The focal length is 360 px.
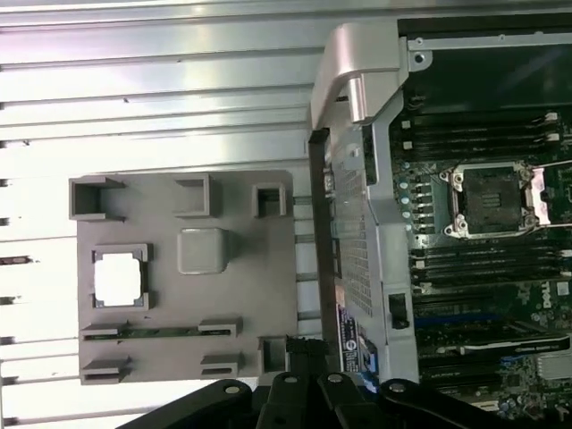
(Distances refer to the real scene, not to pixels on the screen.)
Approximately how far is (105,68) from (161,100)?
0.221 ft

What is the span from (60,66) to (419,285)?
0.431 meters

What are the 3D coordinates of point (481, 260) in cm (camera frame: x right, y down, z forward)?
(19.8, 4.1, 35.4)

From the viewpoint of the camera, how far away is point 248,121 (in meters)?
0.370

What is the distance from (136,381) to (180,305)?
0.088m

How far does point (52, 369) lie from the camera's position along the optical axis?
0.353 m

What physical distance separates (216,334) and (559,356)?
0.339 m

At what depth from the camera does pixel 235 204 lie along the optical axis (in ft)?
1.180

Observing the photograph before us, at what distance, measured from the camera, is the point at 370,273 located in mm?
221

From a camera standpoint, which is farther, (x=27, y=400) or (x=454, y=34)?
(x=27, y=400)

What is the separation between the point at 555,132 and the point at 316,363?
0.362 metres

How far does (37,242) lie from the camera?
357 mm

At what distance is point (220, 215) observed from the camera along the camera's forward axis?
14.11 inches

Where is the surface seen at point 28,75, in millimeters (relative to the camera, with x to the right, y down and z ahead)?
(-266, -150, 364)

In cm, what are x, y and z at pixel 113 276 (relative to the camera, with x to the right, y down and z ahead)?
(-16.3, 5.5, 33.8)

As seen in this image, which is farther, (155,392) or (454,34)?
(155,392)

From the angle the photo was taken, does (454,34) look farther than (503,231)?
No

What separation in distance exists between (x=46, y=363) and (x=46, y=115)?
253 millimetres

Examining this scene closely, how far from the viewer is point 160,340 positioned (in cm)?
35.2

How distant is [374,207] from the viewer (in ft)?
0.690

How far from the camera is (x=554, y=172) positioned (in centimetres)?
36.2
